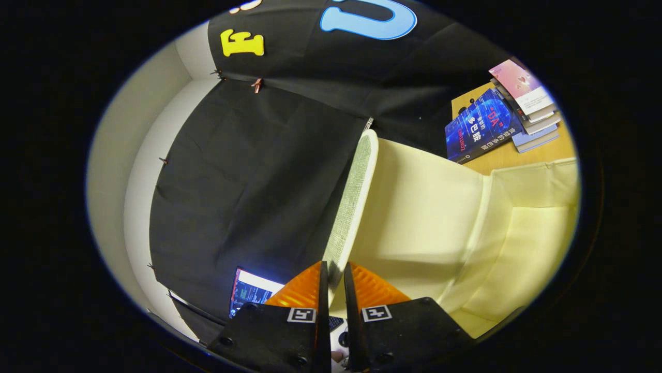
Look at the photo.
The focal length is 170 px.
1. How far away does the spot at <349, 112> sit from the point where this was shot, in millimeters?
Maybe 848 mm.
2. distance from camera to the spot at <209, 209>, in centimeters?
Approximately 69.8 cm.
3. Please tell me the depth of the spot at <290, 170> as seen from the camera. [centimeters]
Close to 77.5 cm.
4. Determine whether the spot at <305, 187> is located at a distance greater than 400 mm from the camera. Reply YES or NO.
YES
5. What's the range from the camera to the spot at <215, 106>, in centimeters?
About 73.4 cm from the camera.
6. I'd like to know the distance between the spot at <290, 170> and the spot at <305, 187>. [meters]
roughly 0.119 m
